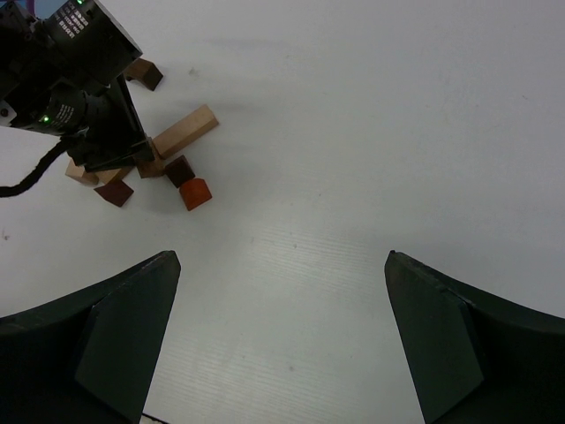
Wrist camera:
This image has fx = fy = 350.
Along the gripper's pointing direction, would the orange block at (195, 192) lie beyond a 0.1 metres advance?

Yes

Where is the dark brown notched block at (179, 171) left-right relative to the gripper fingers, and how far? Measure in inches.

5.1 inches left

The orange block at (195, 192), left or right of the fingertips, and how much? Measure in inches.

4.2 inches left

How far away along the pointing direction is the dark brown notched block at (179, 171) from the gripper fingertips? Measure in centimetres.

24.6 centimetres

